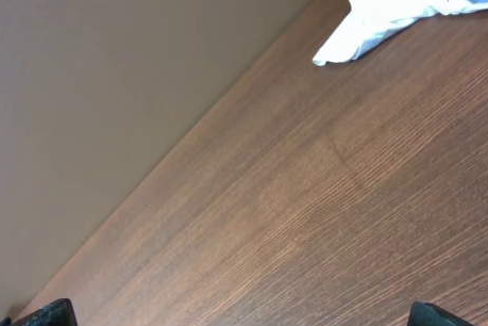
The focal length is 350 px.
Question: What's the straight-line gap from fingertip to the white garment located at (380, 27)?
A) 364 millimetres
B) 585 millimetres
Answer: A

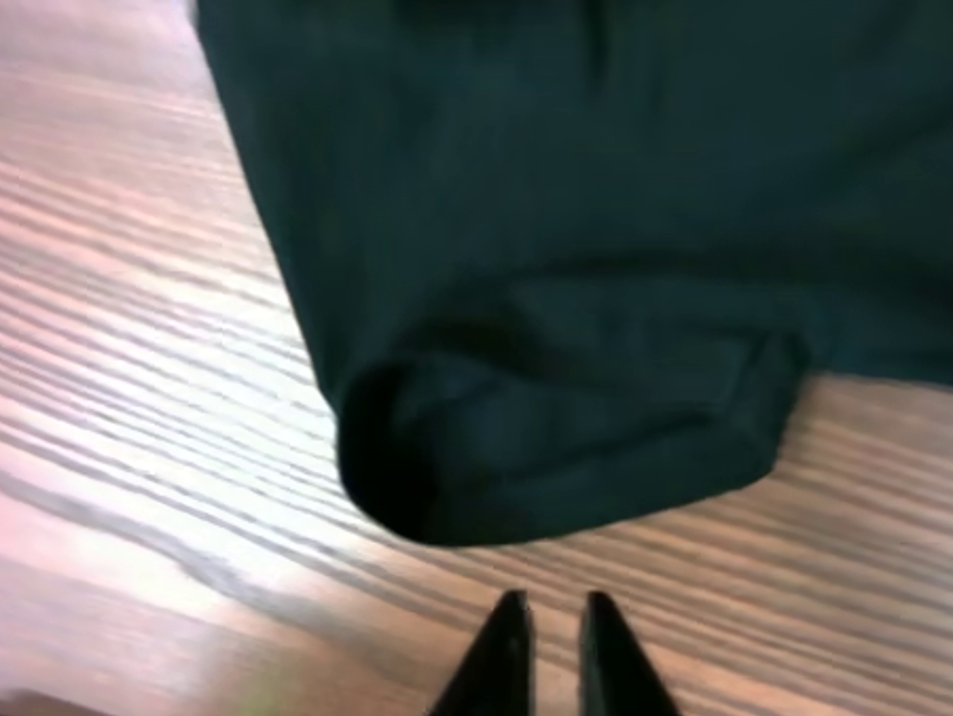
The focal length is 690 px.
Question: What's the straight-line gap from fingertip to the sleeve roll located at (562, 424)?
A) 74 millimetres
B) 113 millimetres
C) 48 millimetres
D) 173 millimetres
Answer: B

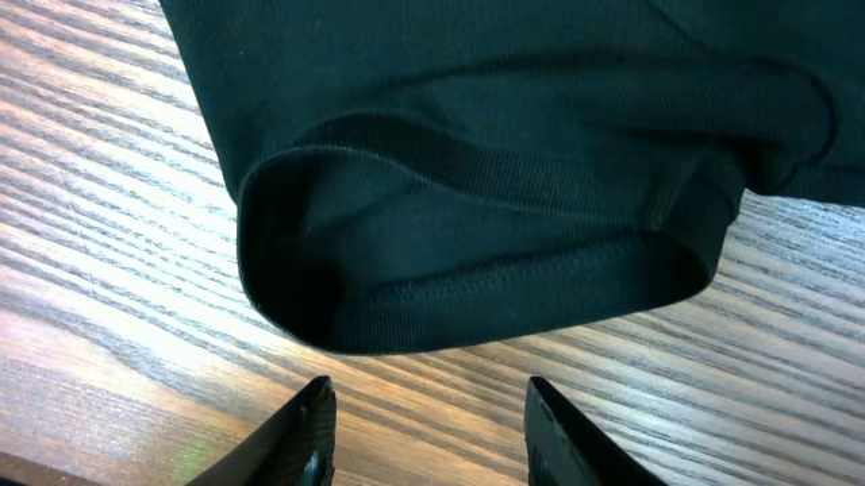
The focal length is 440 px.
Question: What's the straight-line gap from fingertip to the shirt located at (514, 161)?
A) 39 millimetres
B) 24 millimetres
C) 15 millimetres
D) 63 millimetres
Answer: D

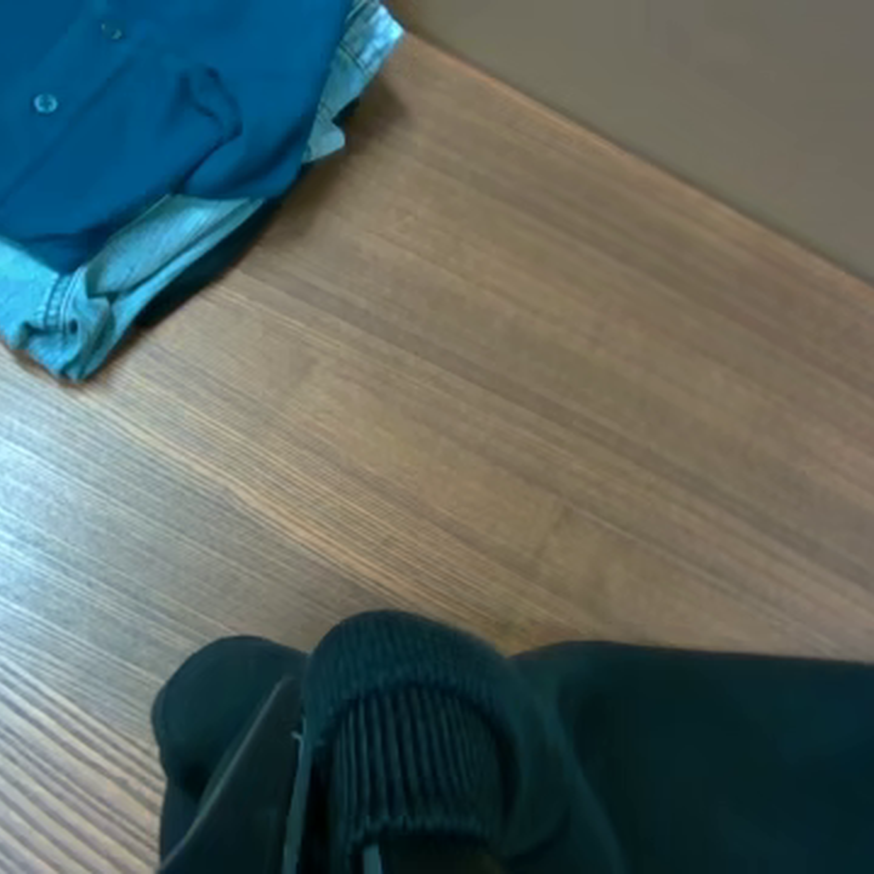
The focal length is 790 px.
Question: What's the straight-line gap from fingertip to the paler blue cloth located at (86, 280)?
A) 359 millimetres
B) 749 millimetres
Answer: A

